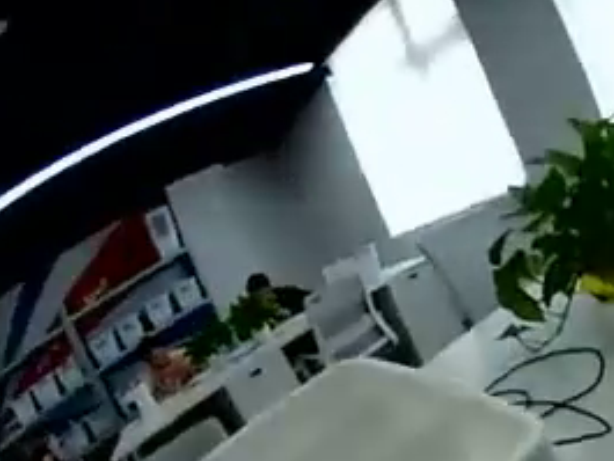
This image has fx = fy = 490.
depth from camera for the surface at x=200, y=269
(in centimeters) Leave out the unit. 489
How distant is the surface at x=133, y=374 from the surface at x=200, y=269? (in centimeters) Leave out the unit. 121
Next: depth of the surface at x=383, y=126 minus depth of the surface at x=212, y=348. (in centimeters) Leave out the unit. 51
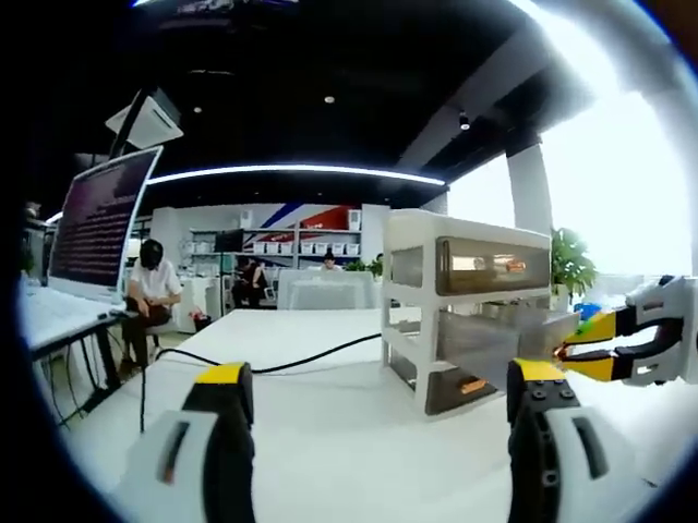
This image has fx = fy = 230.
depth from camera for the white desk @ x=327, y=436
(in centimeters) Leave out the unit. 19
How distant is the white desk @ x=327, y=436 from the plant @ x=569, y=268? (in centimeters) Leave out the unit. 93
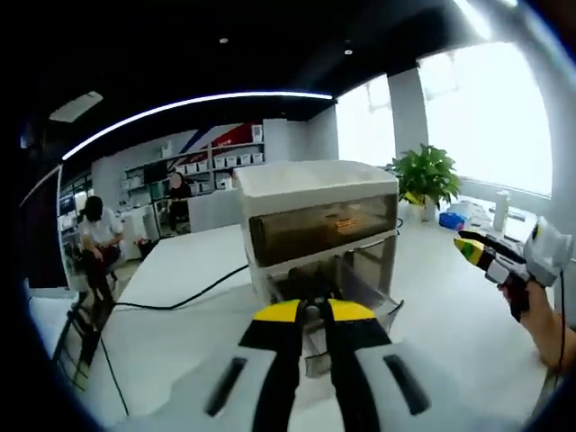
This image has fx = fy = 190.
depth from camera for the white two-drawer organiser @ x=319, y=229
(in centimeters) Leave out the unit. 23
How distant is the blue tissue box @ x=451, y=220 from the potted plant @ x=426, y=176? (in centimeters) Leave out the unit. 22
